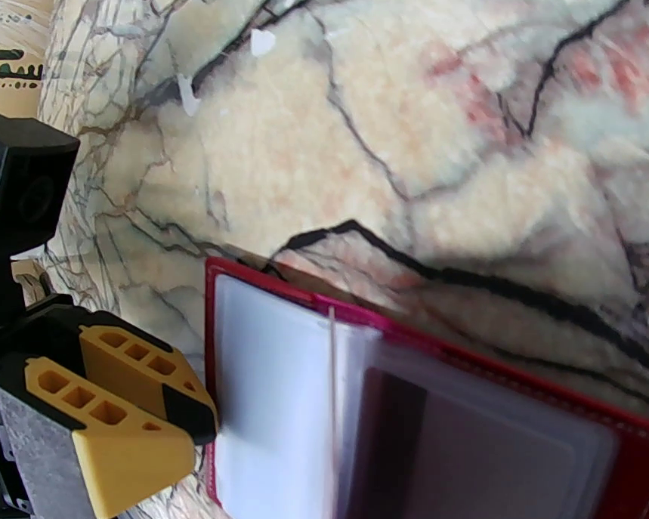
Of the two, the spot at (225, 345) and the spot at (374, 475), the farther is the spot at (225, 345).
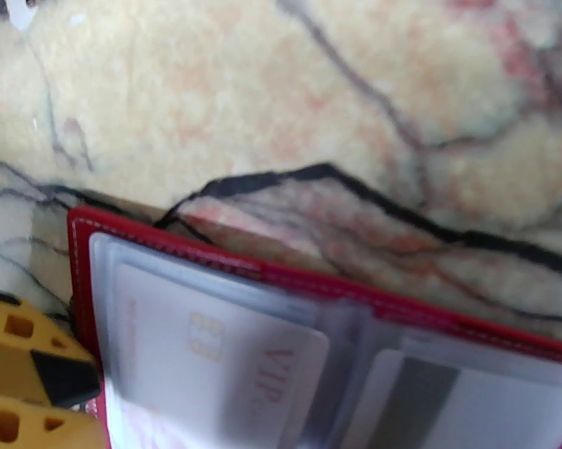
Of the two, the spot at (271, 85) and the spot at (3, 148), the farther is the spot at (3, 148).
